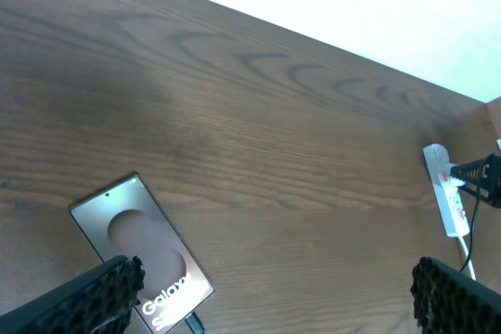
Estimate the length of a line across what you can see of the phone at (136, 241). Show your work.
Real size ≈ 16.2 cm
Edges: (101, 190), (186, 315)
Size in pixels = sqrt((186 - 101)^2 + (315 - 190)^2) = 151 px
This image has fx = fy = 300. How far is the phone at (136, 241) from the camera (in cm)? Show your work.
Distance = focal length * real size / size in pixels = 300 * 16.2 / 151 = 32.2 cm
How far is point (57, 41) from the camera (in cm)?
35.4
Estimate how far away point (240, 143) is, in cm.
44.4
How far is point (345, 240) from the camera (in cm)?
48.9
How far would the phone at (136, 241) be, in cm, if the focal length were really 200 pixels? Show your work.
Distance = focal length * real size / size in pixels = 200 * 16.2 / 151 = 21.5 cm
